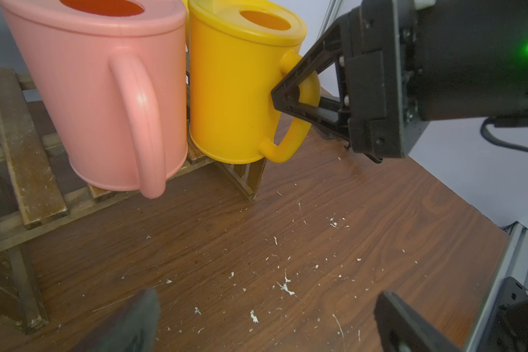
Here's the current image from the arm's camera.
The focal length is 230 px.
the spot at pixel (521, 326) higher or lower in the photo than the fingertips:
lower
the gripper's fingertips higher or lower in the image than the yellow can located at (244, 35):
lower
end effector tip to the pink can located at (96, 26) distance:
13.8 cm
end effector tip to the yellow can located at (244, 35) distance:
15.4 cm
